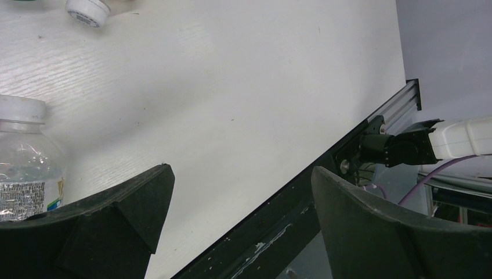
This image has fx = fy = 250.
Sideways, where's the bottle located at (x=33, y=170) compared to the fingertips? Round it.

Roughly 16 cm to the left for the bottle located at (x=33, y=170).

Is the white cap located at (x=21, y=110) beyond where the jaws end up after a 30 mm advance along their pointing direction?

Yep

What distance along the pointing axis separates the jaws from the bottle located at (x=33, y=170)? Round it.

The bottle located at (x=33, y=170): 2 cm.

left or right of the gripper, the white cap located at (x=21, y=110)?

Left, judging by the image.

